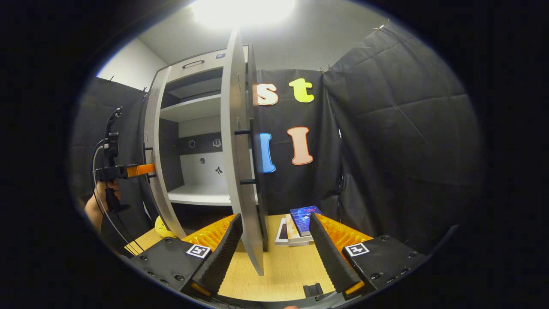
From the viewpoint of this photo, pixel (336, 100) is 941mm away.
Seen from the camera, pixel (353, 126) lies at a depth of 817mm.
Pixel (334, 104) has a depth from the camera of 976mm.
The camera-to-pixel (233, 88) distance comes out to 218mm.
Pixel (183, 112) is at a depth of 549mm.
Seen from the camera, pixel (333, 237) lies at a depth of 89mm.
